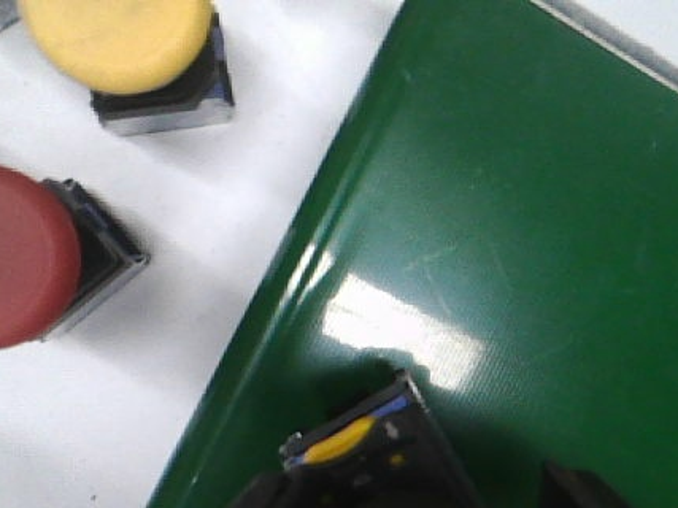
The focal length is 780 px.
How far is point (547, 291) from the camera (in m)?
0.187
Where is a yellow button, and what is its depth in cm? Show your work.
Location: (119, 46)
Edge pixels: (42, 47), (200, 47)
Apparent size = 200 - 42 = 158 px
Physical size ≈ 3.2 cm
Depth = focal length * physical size / apparent size = 780 * 3.2 / 158 = 15.8 cm
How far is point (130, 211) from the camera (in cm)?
23.6
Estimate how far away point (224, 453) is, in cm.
17.6
